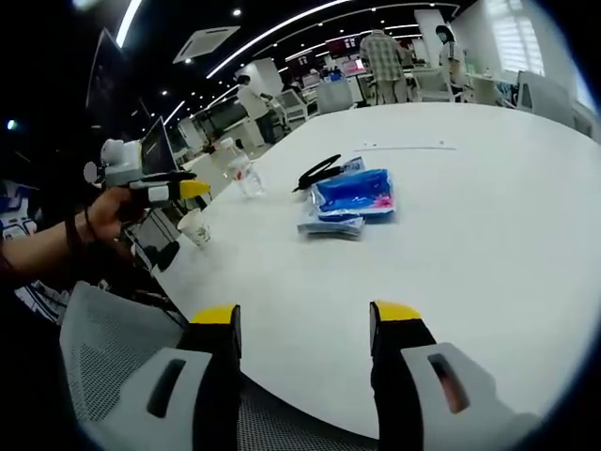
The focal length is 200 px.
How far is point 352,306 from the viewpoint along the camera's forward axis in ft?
0.70

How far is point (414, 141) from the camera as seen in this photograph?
0.46m

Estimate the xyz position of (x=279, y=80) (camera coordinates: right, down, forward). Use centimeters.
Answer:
(-70.4, -403.3, 459.1)

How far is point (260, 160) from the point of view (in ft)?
2.62

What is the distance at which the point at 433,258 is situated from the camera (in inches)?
8.37

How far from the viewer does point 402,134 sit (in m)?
0.52

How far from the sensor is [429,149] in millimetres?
404

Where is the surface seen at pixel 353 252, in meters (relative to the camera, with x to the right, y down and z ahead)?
(0.070, 0.043, 0.275)

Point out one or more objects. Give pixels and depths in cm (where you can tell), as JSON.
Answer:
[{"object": "paper cup", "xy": [194, 225], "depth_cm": 41.4}, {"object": "desk", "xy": [488, 216]}]

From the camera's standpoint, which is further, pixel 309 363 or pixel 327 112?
pixel 327 112

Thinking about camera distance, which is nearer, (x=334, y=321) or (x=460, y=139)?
(x=334, y=321)

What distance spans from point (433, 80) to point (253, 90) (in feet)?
9.52

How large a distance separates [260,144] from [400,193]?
426.5cm

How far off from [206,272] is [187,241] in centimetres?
19.7

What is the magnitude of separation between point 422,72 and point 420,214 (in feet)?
8.17

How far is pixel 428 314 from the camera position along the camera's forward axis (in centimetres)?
16.6

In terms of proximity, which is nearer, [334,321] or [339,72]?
[334,321]

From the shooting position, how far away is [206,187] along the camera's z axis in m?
0.28
